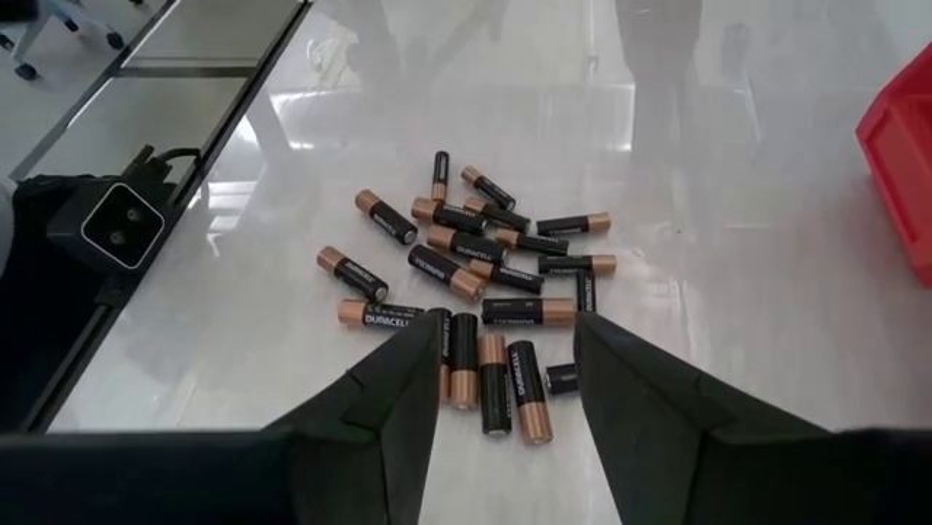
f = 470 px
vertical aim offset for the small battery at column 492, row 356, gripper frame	7.2 cm down
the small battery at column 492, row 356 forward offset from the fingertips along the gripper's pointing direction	10.8 cm
